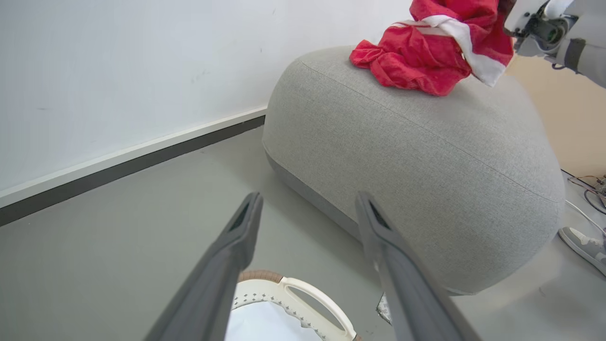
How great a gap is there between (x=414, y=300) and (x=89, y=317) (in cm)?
47.9

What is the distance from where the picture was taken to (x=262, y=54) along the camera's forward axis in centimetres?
64.7

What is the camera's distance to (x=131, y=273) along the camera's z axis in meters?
0.392

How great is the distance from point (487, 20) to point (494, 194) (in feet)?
0.797

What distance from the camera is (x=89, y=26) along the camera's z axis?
13.42 inches

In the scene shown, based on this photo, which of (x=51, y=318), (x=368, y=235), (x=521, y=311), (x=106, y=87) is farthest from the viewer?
(x=521, y=311)

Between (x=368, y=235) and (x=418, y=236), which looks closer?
(x=368, y=235)

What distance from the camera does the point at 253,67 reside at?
0.654 metres

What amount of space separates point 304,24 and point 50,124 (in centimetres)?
66.7

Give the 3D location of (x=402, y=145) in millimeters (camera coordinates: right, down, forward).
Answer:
(156, -56, 364)

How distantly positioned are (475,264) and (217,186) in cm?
55.2

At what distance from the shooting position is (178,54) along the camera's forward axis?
476 mm

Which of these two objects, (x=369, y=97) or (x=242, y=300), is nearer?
(x=242, y=300)

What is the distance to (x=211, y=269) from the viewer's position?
66mm

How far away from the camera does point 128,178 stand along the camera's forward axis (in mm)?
529

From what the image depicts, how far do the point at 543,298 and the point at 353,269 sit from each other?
21.66 inches

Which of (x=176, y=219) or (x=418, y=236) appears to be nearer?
(x=418, y=236)

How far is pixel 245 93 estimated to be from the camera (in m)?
0.685

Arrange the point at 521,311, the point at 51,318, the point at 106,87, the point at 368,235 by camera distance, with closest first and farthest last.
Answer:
the point at 368,235 → the point at 51,318 → the point at 106,87 → the point at 521,311

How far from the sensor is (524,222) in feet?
1.033

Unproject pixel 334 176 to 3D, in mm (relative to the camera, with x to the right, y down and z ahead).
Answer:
(60, -7, 451)

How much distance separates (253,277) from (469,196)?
0.325 m

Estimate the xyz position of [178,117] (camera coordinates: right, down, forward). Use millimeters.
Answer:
(-308, -155, 561)
